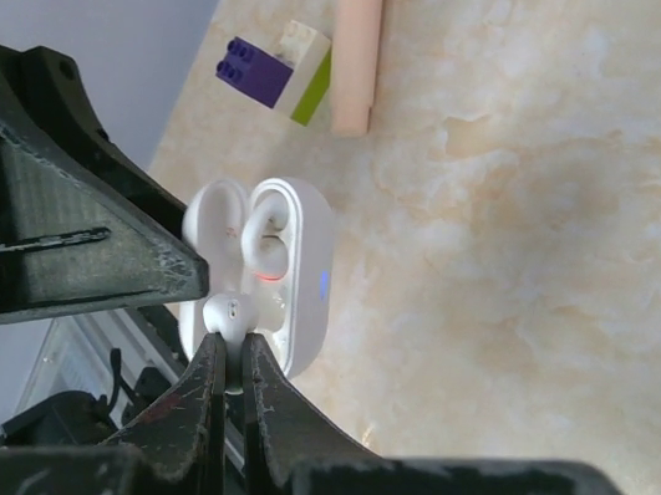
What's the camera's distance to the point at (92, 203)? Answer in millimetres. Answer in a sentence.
The depth is 159mm.
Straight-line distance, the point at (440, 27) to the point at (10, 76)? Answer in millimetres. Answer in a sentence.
They're about 282mm apart.
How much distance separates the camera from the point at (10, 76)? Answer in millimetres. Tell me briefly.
Depth: 188mm.
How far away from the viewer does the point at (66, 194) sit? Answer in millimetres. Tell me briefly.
About 160mm from the camera.
